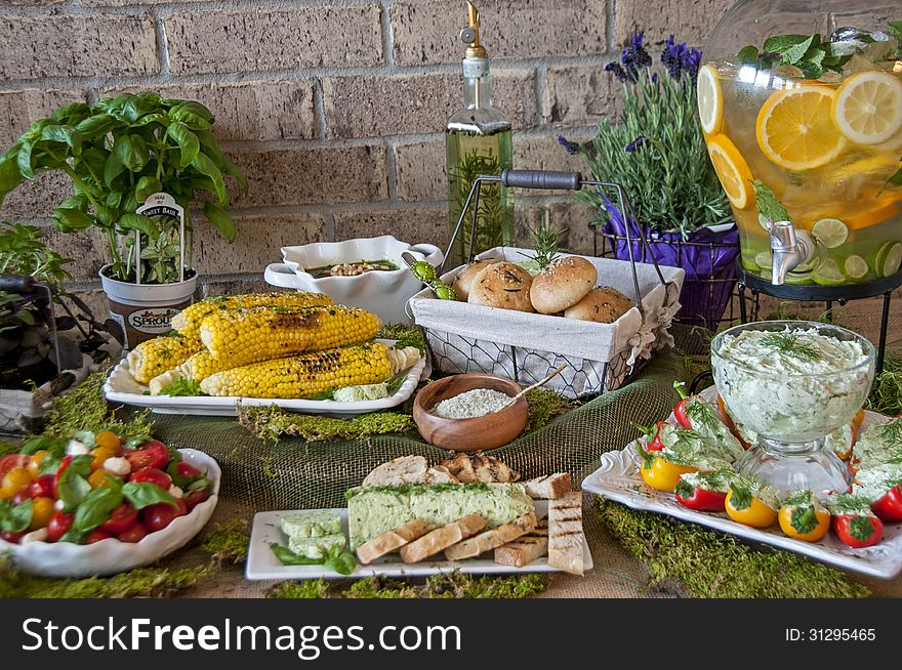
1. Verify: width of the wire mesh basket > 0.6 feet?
yes
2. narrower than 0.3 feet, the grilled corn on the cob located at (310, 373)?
yes
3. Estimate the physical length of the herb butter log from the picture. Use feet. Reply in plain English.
About 0.6 feet, I think.
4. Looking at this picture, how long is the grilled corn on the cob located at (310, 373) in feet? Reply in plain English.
Roughly 0.8 feet at its longest.
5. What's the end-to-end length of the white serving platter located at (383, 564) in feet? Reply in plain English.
Roughly 1.1 feet.
